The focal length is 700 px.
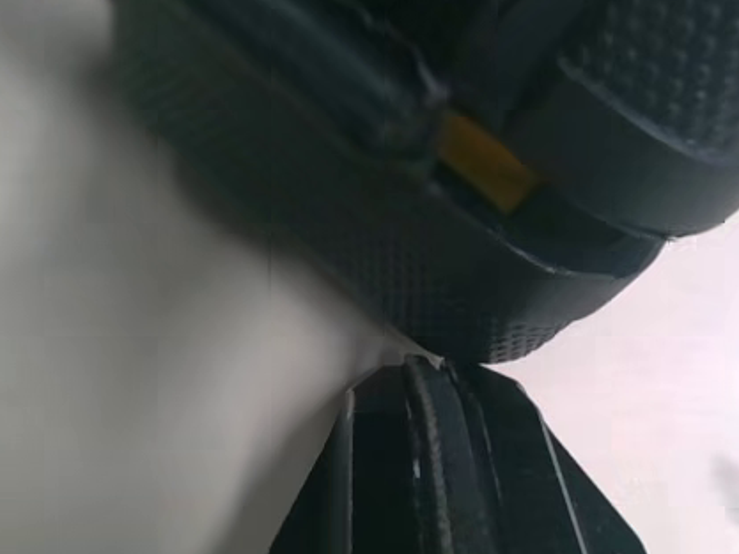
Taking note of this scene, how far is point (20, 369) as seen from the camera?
77 mm

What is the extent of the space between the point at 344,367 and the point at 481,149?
3.9 centimetres

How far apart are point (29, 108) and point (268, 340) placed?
0.132 ft

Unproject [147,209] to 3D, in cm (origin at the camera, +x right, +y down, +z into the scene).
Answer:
(-2.7, -0.8, 8.8)

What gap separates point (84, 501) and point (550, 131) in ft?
0.20

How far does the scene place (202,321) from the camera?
86mm

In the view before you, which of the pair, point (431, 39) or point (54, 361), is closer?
point (431, 39)

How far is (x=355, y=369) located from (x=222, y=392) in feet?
0.06

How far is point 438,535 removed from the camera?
5.7cm

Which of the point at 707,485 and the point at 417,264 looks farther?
the point at 707,485

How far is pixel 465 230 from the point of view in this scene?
0.07 meters

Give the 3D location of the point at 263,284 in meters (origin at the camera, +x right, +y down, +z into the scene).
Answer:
(-0.014, 0.001, 0.091)

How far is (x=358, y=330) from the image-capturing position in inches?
3.66

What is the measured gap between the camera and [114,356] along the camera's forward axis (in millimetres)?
81

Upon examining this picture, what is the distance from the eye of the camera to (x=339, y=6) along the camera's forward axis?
56 millimetres

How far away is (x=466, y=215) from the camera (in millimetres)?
63

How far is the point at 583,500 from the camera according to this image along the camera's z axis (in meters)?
0.06

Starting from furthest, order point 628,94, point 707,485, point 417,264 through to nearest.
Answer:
point 707,485, point 417,264, point 628,94

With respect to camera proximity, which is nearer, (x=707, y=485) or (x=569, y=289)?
(x=569, y=289)

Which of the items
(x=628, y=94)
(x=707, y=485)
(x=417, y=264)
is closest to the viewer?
(x=628, y=94)

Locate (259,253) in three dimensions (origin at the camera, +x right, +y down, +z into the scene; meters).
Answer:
(-0.014, -0.003, 0.092)

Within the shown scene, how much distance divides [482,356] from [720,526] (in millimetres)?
49

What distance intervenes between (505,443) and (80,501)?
4.5 cm
